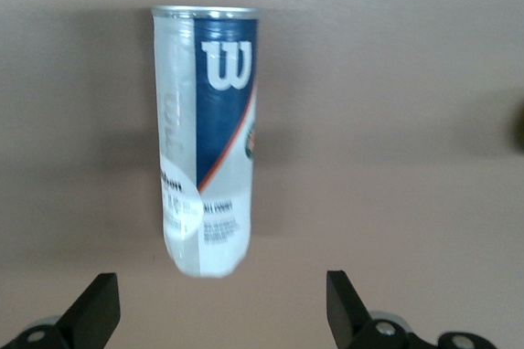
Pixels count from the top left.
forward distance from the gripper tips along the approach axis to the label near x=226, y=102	7.6 cm.
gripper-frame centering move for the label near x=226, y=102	Left: 0.2 cm, then up: 8.1 cm.
